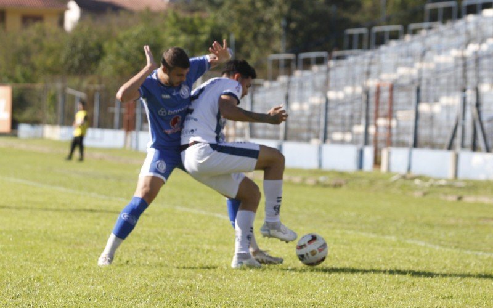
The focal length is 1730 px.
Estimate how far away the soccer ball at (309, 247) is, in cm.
1552.3
